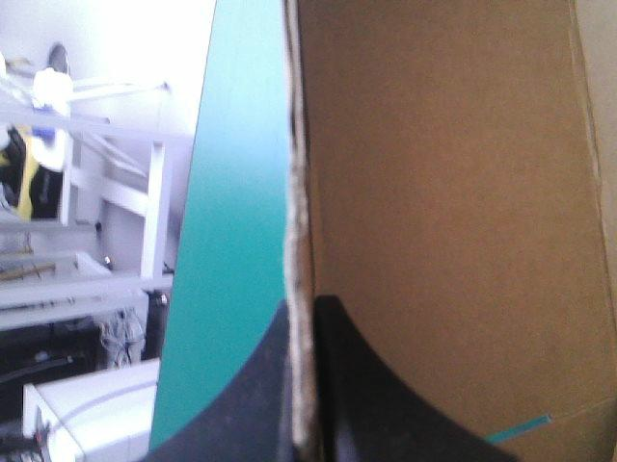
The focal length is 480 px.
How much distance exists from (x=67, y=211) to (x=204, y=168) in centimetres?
273.7

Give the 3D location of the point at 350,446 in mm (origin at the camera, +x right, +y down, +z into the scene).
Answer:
(6, 30, 60)

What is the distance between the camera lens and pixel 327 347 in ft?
0.30

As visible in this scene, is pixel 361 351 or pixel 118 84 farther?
pixel 118 84

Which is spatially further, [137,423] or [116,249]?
[116,249]

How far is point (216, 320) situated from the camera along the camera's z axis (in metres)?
0.49

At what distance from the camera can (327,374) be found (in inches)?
3.32

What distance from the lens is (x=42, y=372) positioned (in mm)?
2013

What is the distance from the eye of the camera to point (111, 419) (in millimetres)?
1547

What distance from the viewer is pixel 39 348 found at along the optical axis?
200.5cm

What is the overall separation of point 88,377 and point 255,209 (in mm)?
1704

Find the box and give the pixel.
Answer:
(453, 192)

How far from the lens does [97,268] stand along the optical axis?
2701mm

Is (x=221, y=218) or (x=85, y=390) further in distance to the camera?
(x=85, y=390)

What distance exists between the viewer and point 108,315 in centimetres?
220.5

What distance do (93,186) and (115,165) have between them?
0.533ft

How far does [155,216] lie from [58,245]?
1297 millimetres

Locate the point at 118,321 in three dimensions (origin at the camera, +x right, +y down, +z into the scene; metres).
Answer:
(-0.851, 0.524, 2.191)
